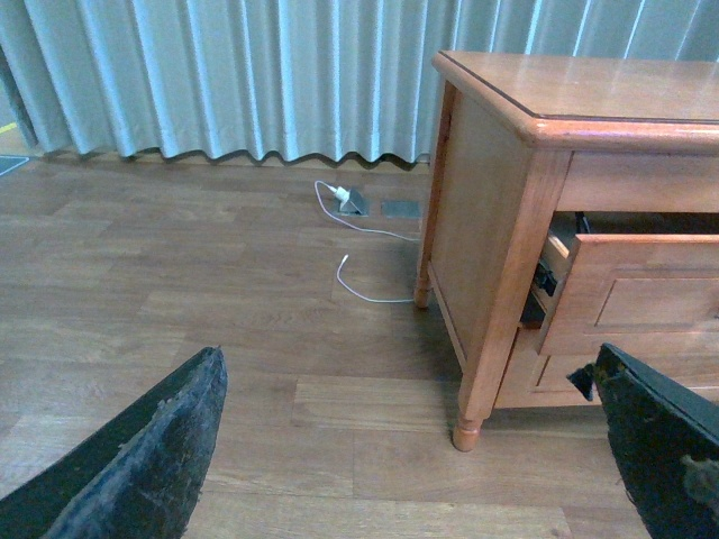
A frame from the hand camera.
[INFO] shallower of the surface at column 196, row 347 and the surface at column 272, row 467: The surface at column 272, row 467.
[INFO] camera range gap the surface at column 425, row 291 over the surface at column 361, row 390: 176 mm.
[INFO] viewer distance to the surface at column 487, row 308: 532 mm.
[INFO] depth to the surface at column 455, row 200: 696 mm.
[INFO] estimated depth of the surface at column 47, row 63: 1444 mm.
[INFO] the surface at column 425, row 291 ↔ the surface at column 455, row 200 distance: 315 mm.
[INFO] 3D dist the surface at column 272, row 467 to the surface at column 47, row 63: 1531 mm.
